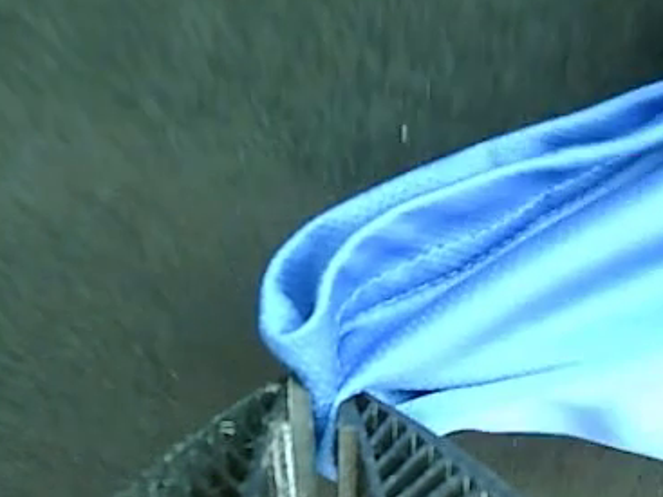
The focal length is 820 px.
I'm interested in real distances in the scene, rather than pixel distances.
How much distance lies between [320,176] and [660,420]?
0.09 m

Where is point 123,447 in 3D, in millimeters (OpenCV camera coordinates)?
(-51, 49, 205)

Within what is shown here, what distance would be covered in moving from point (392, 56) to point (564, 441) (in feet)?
0.34

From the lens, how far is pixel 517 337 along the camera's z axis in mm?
152

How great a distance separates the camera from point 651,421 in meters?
0.15

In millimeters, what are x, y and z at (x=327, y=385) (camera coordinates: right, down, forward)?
(-1, 24, 142)

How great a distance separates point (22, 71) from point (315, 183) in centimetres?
6.4

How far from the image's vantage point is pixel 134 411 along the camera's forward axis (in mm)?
202

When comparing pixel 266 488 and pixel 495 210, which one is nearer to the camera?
pixel 266 488

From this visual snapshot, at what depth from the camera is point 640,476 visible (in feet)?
0.68

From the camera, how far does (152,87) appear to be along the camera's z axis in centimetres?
17.8

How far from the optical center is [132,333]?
0.20 meters

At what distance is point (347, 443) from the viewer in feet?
0.41

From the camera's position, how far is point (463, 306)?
0.15 metres

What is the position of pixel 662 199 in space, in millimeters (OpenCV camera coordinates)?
(62, -9, 150)

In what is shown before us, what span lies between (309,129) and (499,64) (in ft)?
0.14

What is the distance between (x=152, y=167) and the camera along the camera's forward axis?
0.601 feet

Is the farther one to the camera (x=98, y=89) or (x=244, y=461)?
(x=98, y=89)

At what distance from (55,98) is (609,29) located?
0.12m

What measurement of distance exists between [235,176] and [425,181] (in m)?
0.05
